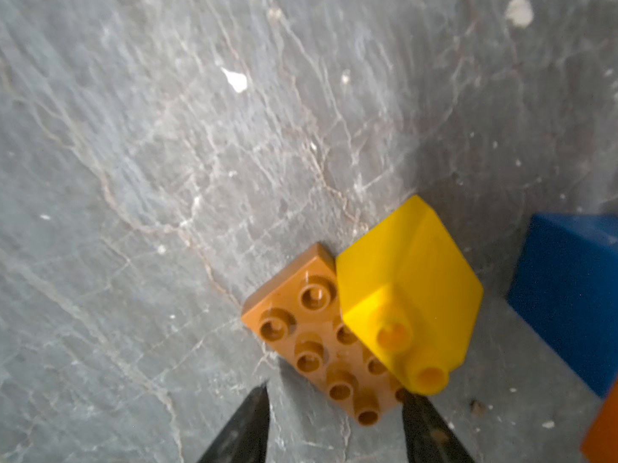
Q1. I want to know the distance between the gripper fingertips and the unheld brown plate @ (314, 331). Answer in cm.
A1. 3.0 cm

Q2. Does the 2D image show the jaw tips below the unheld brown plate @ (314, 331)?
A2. yes

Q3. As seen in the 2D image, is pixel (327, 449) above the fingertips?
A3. no

